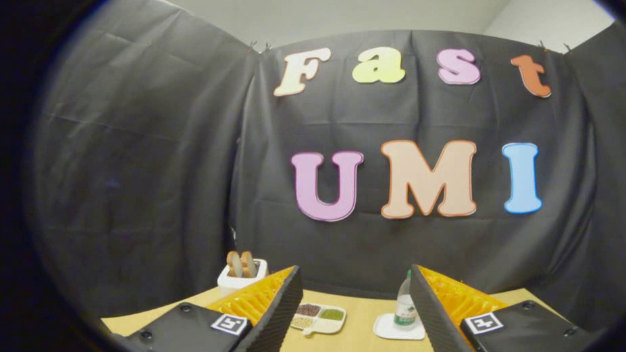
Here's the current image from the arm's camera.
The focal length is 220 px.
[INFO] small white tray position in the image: <319, 318>
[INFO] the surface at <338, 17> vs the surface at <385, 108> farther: surface at <338, 17>
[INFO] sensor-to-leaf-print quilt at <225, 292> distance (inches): Not visible.
